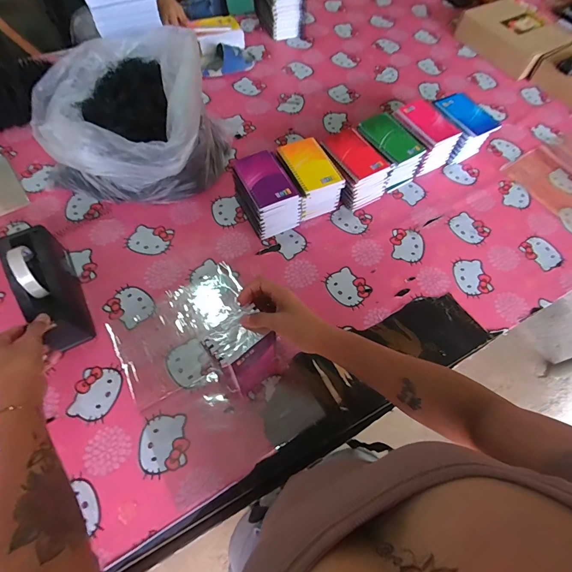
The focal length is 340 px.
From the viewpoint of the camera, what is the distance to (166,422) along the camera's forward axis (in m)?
0.535

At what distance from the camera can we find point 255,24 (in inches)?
43.86

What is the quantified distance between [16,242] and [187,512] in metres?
0.510

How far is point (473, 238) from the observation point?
0.750 metres

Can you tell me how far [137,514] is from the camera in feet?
1.563

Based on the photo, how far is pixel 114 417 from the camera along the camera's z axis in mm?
535

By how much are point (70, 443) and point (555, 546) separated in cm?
58.1

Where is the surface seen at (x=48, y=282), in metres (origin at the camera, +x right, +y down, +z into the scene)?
(-0.384, -0.006, 0.552)

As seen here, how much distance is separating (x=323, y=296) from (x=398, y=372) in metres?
0.255

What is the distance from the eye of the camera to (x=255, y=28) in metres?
1.109

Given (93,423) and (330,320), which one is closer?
(93,423)

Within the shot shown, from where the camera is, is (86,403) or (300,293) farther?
(300,293)

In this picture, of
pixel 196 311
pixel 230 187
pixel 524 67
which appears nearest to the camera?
pixel 196 311

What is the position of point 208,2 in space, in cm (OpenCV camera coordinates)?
(-25.5, -93.4, 112.4)

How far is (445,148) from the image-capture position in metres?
0.812

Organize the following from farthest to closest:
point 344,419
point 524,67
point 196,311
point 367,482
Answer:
point 524,67 → point 196,311 → point 344,419 → point 367,482

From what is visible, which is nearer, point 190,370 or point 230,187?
point 190,370

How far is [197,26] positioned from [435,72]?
72.5cm

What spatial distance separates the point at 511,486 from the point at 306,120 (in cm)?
88.4

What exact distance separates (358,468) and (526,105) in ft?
3.835

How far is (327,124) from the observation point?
0.893m

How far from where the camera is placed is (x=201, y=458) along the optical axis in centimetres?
51.5

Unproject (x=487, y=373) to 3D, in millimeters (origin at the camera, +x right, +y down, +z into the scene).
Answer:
(940, 410, 1594)
